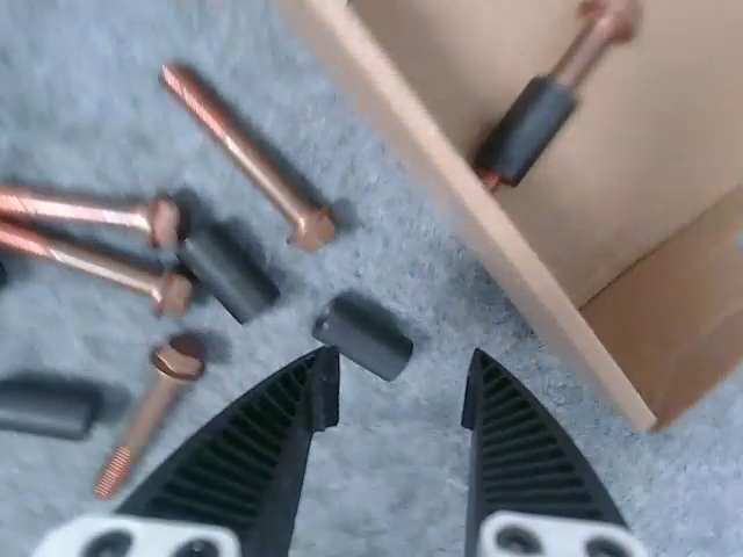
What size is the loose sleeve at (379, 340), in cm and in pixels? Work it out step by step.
Physical size ≈ 3.6 cm
Opposite edges: (327, 308), (410, 359)
Size in the image = √((410 − 327)² + (359 − 308)²) = 97 px
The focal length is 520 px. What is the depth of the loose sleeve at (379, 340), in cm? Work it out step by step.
Depth = focal length × physical size / size in the image = 520 × 3.6 / 97 = 19.3 cm
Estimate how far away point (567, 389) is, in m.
0.222
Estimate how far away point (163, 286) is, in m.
0.174
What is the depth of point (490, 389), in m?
0.113
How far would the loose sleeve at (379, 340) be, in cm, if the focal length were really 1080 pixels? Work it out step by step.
Depth = focal length × physical size / size in the image = 1080 × 3.6 / 97 = 40.1 cm
